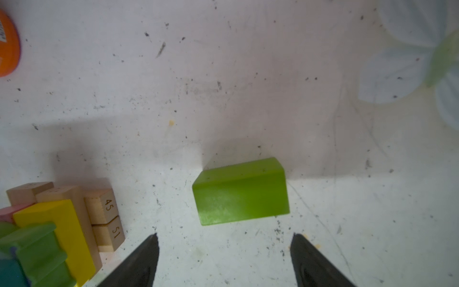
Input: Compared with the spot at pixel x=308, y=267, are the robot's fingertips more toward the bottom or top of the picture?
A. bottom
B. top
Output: B
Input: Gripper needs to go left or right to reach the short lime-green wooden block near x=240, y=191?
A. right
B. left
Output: A
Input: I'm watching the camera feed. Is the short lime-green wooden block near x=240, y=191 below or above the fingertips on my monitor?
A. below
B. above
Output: B
